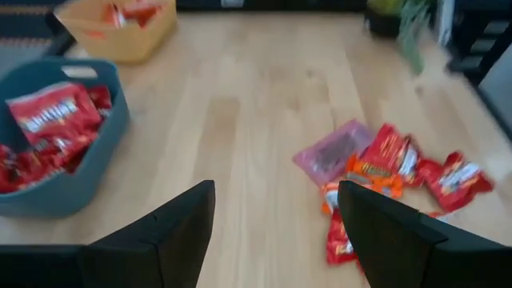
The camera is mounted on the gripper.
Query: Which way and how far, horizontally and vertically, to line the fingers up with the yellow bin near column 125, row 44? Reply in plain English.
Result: To point right at the yellow bin near column 125, row 44, I need to shift 9.2in left and 2.8in up.
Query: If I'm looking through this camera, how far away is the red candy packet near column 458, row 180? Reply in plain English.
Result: The distance between the lens and the red candy packet near column 458, row 180 is 11.6in.
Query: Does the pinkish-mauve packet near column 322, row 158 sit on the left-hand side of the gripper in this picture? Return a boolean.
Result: False
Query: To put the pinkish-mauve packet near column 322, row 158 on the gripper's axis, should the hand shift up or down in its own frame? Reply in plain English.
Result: For pointing at the pinkish-mauve packet near column 322, row 158, the required vertical shift in the gripper frame is down.
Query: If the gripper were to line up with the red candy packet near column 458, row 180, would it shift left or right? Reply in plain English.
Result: Horizontally, the red candy packet near column 458, row 180 is offset from the gripper to the right.
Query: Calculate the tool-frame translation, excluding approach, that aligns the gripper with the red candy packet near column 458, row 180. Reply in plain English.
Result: In gripper coordinates, pointing the fingers straight at the red candy packet near column 458, row 180 calls for a shift of 8.6in right and 3.2in down.
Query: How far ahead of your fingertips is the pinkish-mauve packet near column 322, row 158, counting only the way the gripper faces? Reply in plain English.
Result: Along the gripper's pointing direction, the pinkish-mauve packet near column 322, row 158 lies ahead of the fingertips by 8.4in.
